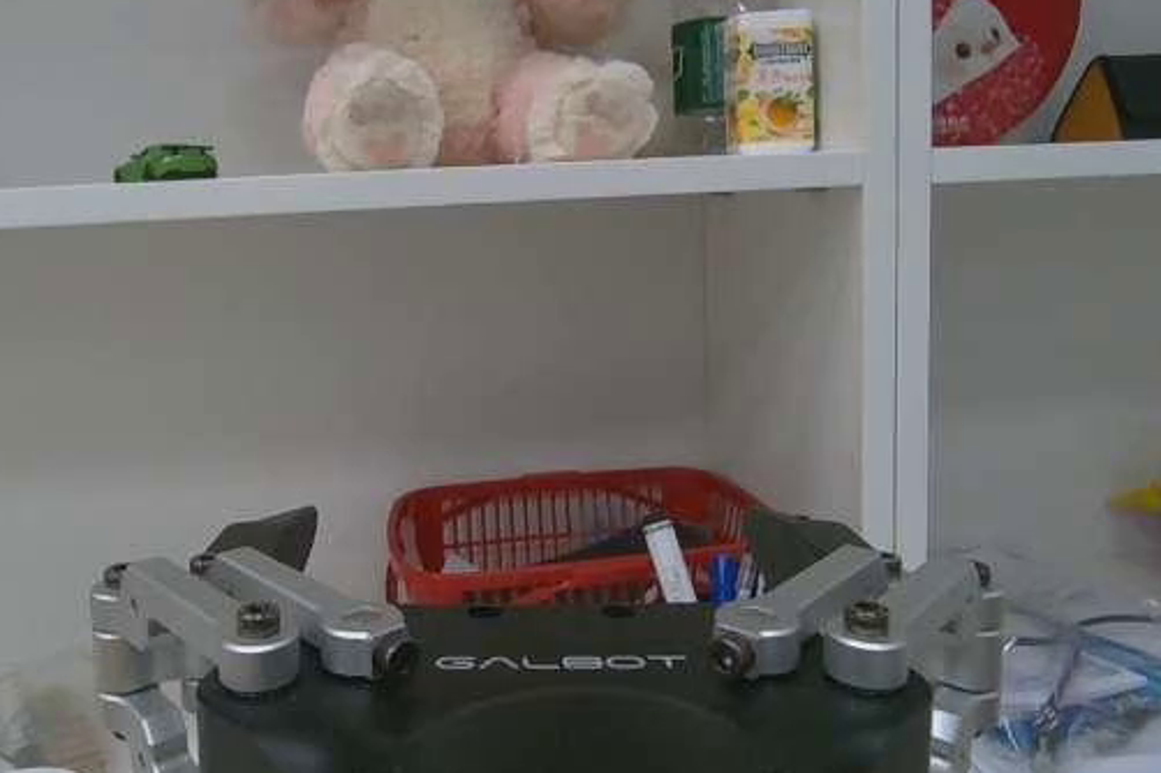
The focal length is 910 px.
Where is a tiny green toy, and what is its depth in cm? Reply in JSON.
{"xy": [160, 163], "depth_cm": 50.3}
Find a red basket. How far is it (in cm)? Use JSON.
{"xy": [509, 528], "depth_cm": 71.2}
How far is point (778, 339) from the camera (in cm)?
59.3
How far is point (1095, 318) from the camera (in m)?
0.770
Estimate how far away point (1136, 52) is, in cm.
73.7
